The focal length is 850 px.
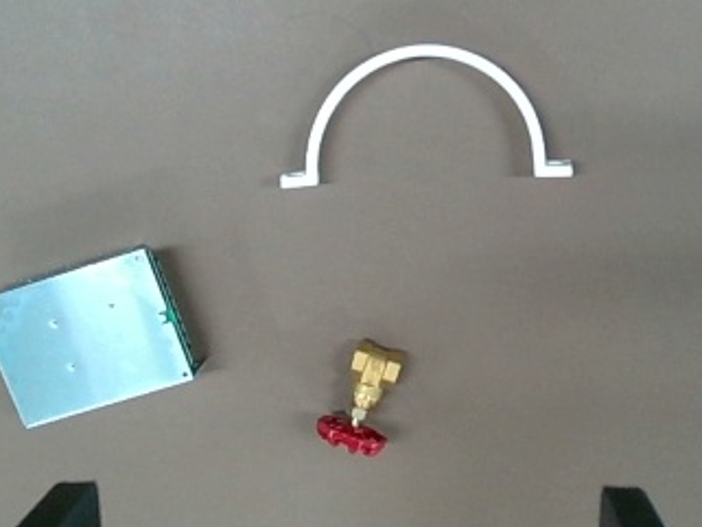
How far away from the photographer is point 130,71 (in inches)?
23.32

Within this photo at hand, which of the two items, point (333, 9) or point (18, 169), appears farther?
point (18, 169)

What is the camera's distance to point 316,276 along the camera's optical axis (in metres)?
0.619

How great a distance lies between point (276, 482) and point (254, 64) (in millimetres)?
314

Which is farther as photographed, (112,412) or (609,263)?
(112,412)

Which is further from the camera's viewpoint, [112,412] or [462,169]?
[112,412]

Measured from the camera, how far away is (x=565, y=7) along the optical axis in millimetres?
558

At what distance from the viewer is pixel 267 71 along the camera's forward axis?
58.5cm

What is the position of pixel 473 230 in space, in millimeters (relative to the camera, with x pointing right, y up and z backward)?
(88, 24, -601)

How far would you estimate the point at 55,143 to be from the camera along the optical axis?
0.609m

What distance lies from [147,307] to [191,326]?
0.158 ft

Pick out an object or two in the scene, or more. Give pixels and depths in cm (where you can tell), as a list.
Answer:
- small brass valve (364, 399): 61.4 cm
- white plastic half-ring bracket (427, 53)
- flat grey metal box (88, 335): 60.5 cm

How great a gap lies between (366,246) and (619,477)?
262 millimetres

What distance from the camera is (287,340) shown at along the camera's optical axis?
63.3 cm

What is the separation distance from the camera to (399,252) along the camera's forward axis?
24.00 inches

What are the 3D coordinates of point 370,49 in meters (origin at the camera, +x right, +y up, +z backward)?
(0.014, 0.148, -0.575)

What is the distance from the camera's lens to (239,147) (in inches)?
23.61

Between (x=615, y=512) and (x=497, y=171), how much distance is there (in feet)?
1.517
